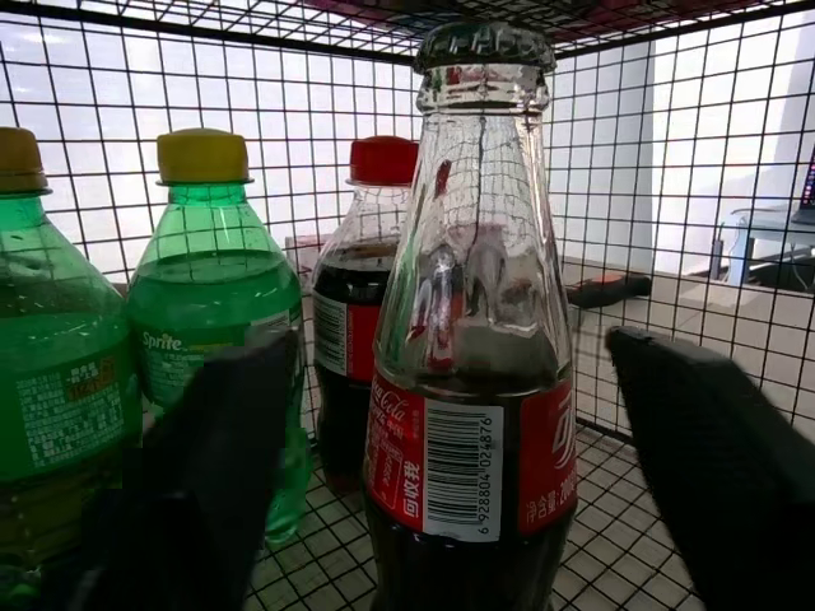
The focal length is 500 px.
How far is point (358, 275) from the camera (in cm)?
19.3
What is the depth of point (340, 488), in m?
0.23
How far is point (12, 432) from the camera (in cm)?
12.9
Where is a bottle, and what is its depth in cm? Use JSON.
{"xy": [467, 470], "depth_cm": 10.5}
